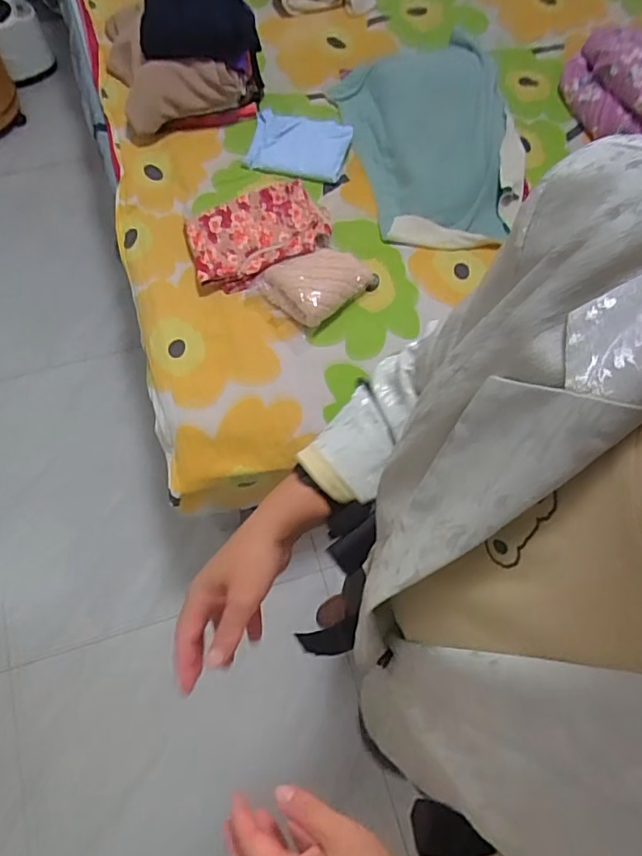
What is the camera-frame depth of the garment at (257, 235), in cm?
114.8
